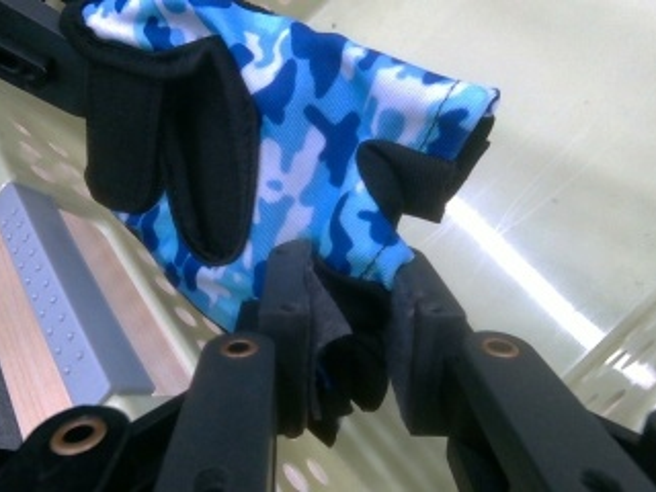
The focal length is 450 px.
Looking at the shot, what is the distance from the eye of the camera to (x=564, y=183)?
15.7 centimetres

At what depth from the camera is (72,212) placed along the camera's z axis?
0.460 feet

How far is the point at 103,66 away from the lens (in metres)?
0.09

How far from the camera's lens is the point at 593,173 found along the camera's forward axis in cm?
15.5

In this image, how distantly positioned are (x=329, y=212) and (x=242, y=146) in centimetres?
2.4

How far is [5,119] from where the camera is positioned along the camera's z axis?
0.16 metres

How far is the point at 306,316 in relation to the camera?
0.07 metres

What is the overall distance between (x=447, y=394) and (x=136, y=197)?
80mm

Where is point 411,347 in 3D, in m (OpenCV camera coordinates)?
(0.014, 0.017, 0.078)

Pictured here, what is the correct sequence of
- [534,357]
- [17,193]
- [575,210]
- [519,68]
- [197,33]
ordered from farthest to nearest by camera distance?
[519,68] > [575,210] > [17,193] > [197,33] > [534,357]

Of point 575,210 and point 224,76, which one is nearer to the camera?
point 224,76

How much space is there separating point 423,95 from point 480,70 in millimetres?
117

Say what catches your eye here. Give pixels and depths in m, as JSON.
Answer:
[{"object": "grey handle", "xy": [60, 298], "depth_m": 0.103}]

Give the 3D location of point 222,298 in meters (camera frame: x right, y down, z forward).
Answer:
(-0.028, 0.014, 0.116)

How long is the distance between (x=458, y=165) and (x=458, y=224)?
0.08 m

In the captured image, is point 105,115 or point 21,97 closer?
point 105,115

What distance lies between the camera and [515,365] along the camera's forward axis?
6.8cm

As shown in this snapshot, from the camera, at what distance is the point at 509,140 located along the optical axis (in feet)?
0.55
